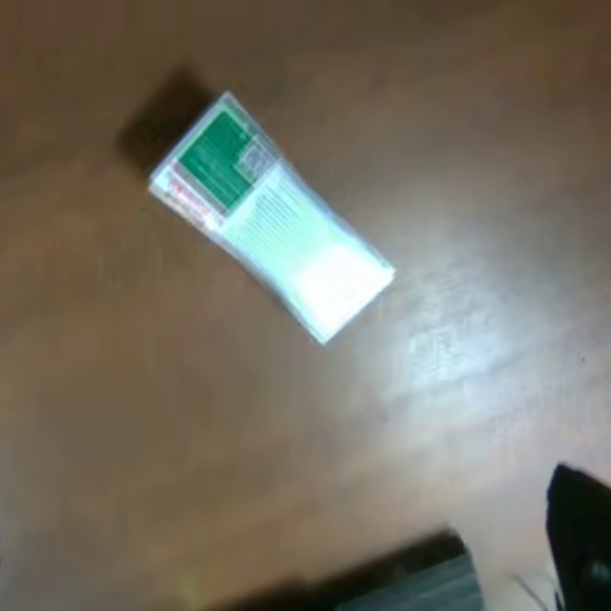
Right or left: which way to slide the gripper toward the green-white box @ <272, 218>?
Right
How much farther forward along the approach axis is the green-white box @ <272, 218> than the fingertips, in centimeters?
17.9 cm
